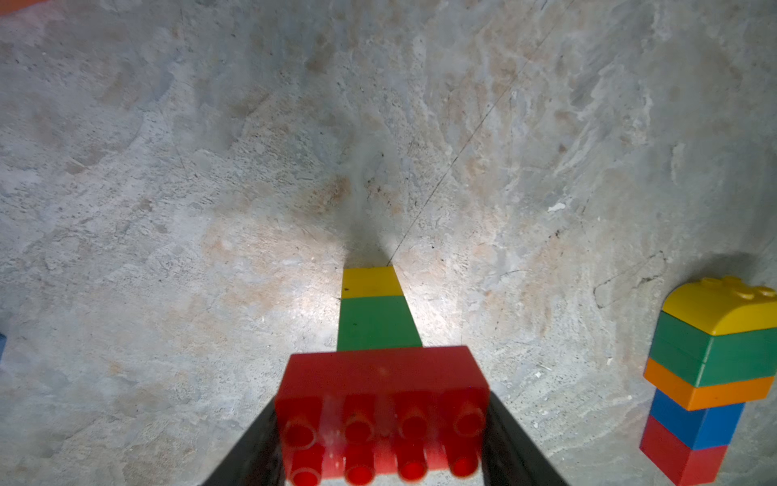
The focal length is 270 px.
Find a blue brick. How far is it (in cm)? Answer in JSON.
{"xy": [705, 427], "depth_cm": 19.9}
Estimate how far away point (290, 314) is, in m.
0.174
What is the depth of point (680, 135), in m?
0.168
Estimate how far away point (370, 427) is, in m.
0.078
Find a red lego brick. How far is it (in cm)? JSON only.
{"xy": [376, 410], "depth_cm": 8.0}
